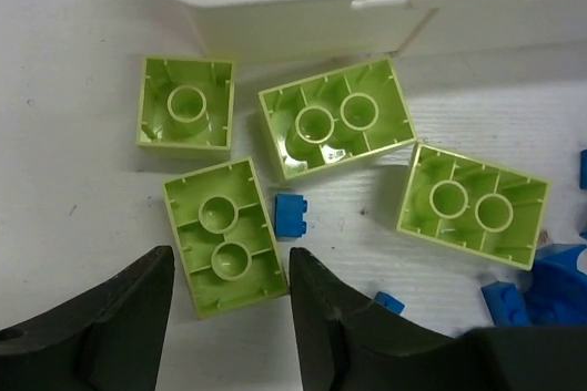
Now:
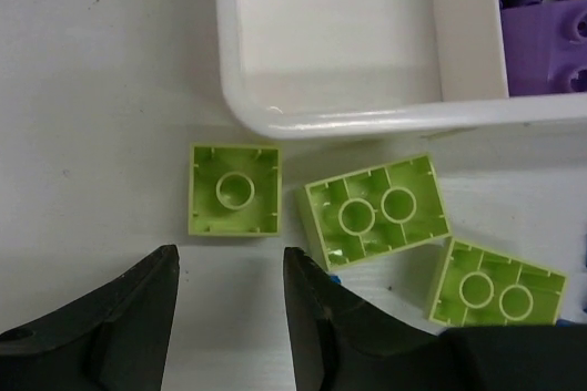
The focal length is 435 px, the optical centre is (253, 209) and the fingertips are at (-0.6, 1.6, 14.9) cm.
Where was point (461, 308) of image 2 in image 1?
[434, 221]
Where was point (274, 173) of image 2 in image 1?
[227, 86]
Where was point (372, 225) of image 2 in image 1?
[331, 132]
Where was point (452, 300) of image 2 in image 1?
[424, 214]
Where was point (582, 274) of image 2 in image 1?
[575, 195]
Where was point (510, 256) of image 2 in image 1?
[485, 162]
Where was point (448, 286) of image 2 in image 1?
[418, 196]
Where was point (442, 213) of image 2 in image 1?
[406, 118]
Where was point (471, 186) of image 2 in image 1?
[444, 104]
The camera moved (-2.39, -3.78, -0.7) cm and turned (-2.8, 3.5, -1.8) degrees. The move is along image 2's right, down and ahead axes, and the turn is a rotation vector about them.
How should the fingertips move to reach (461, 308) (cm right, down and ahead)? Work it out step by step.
Match in image 1: (434, 221)
Lens distortion: small
With the camera's turn undone = (434, 221) rotated by (2.8, -3.5, 1.8) degrees = (403, 205)
Disparity in y = 205 - 308 = -103 px
Pixels from centre = 205 - 209 = -4 px
Depth = (focal length * move down - pixels from centre * move ahead) / disparity = (435 * (-3.78) - (-4) * (-0.7)) / (-103) = (-1644.3 - 2.8) / (-103) = -1647.1 / (-103) = 16.0 cm
Right of the camera = (x - centre x) * depth / focal length = (461 - 253) * 16.0 / 435 = 7.7 cm
Down from the camera = (y - centre y) * depth / focal length = (308 - 209) * 16.0 / 435 = 3.6 cm
From the fingertips = (right, down, depth) - fingertips = (7.7, 3.6, 16.0) - (-0.6, 1.6, 14.9) = (8.3, 2.0, 1.1) cm
Would closing now pinch that exact spot? no
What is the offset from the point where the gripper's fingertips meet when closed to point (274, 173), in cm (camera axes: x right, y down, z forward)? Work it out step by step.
Match in image 1: (227, 86)
Lens distortion: small
With the camera's turn undone = (227, 86) rotated by (2.8, -3.5, 1.8) degrees = (204, 61)
Disparity in y = 61 - 173 = -112 px
Pixels from centre = 61 - 209 = -148 px
Depth = (focal length * move down - pixels from centre * move ahead) / disparity = (435 * (-3.78) - (-148) * (-0.7)) / (-112) = (-1644.3 - 103.6) / (-112) = -1747.9 / (-112) = 15.6 cm
Right of the camera = (x - centre x) * depth / focal length = (274 - 253) * 15.6 / 435 = 0.8 cm
Down from the camera = (y - centre y) * depth / focal length = (173 - 209) * 15.6 / 435 = -1.3 cm
From the fingertips = (right, down, depth) - fingertips = (0.8, -1.3, 15.6) - (-0.6, 1.6, 14.9) = (1.4, -2.9, 0.7) cm
Would closing now pinch that exact spot? no
